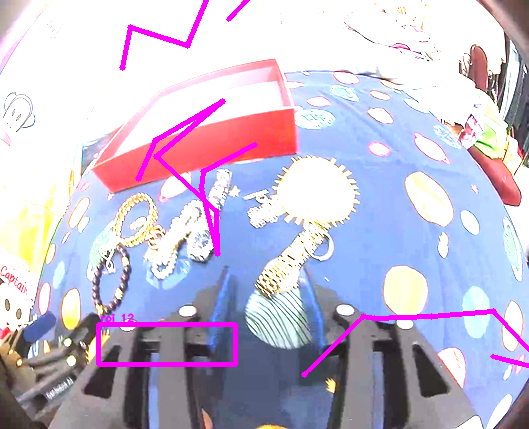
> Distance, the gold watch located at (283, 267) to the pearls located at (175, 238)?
about 8.6 cm
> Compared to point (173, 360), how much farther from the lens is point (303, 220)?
about 10.1 cm
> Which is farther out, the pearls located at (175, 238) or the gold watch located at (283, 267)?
the pearls
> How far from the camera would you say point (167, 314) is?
about 12.7 cm
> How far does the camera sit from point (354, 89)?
about 27.1 cm
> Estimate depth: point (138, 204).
about 19.5 cm
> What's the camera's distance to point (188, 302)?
about 13.0 cm
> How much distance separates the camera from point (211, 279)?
about 13.8 cm
